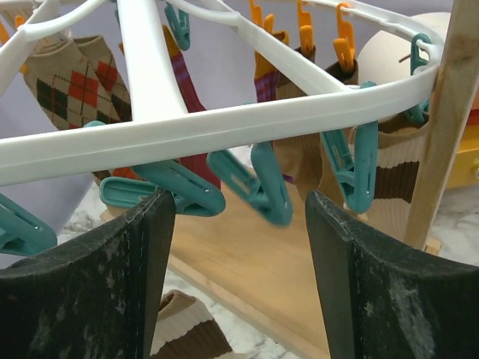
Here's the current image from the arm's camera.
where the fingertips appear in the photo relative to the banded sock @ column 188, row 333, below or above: above
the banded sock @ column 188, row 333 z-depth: 0.255 metres
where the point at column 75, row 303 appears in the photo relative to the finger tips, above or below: below
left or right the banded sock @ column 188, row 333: left
